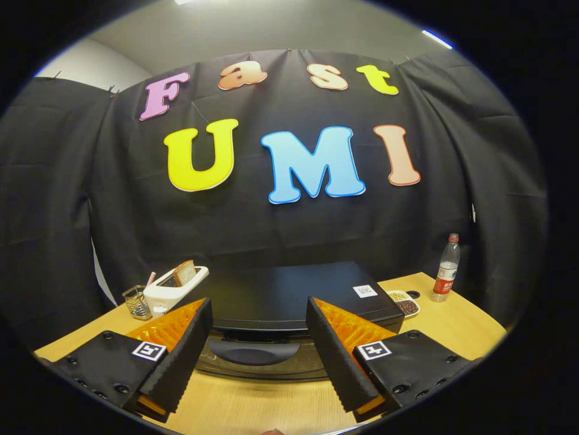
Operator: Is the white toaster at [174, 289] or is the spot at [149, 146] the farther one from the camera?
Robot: The spot at [149, 146].
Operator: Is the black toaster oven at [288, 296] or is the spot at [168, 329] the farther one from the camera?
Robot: The black toaster oven at [288, 296].
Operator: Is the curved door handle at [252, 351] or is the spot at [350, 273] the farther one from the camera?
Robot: The spot at [350, 273].
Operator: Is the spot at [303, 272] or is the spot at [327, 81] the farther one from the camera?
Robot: The spot at [327, 81].
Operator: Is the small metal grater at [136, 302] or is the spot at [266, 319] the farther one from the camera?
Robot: The small metal grater at [136, 302].
